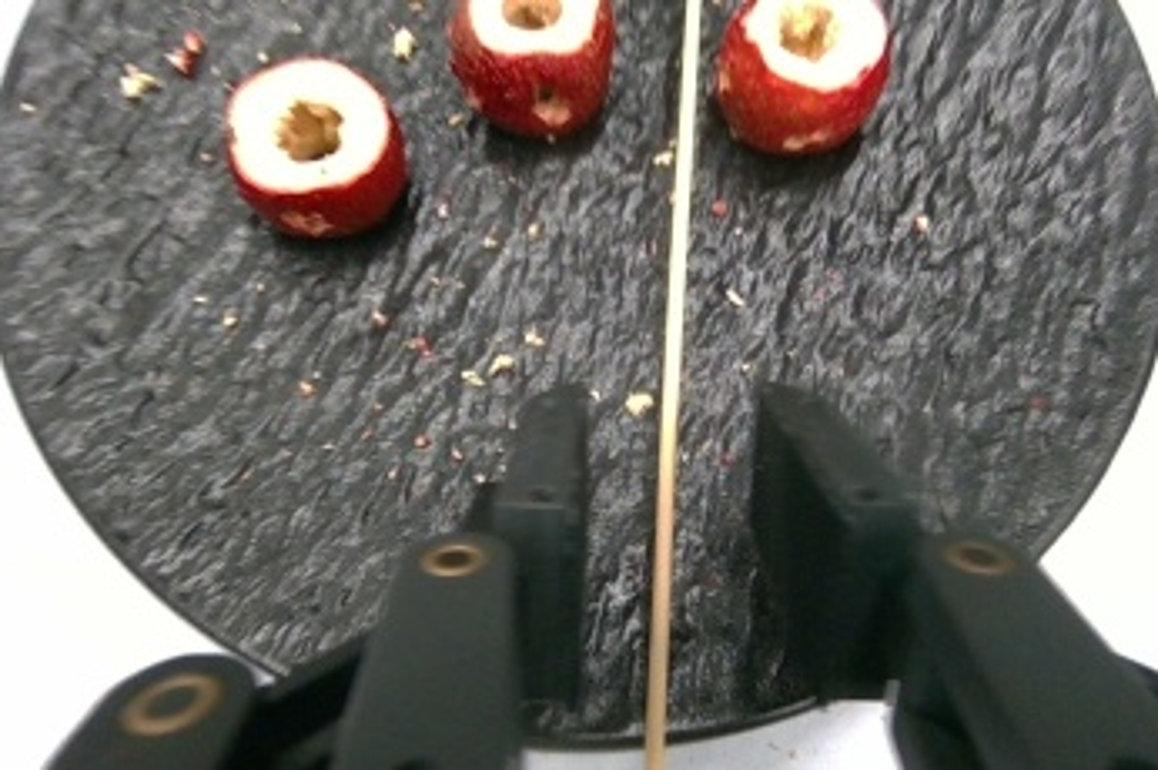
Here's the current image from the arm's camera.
Of the right or left border of the picture, which does the dark plate at [232, 410] sit away from?
Answer: right
Would the dark plate at [232, 410] be right of centre in a horizontally flipped copy of this image?
Answer: yes
